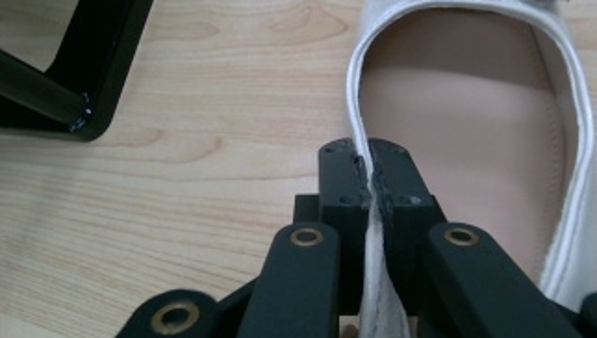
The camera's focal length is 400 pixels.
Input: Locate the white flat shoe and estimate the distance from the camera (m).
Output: (x=481, y=104), 0.146 m
